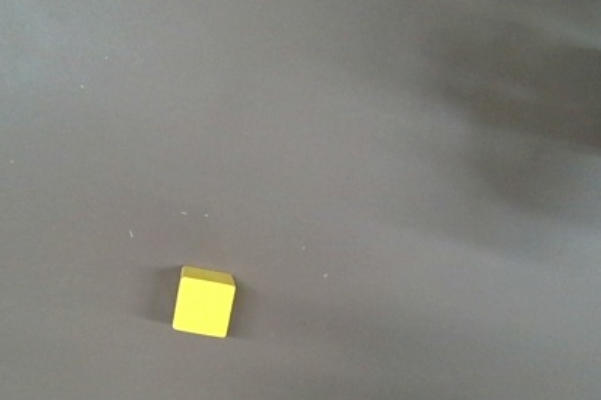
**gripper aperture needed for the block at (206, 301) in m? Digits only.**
0.051

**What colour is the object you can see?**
Bright yellow.

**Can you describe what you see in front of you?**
I see a single yellow block resting on a plain grey surface. There are a few tiny pale specks scattered about, and a soft dark shadow at the upper right.

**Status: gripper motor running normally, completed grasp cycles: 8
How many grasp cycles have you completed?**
I have completed 8 grasp cycles.

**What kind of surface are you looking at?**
A plain, smooth grey surface.

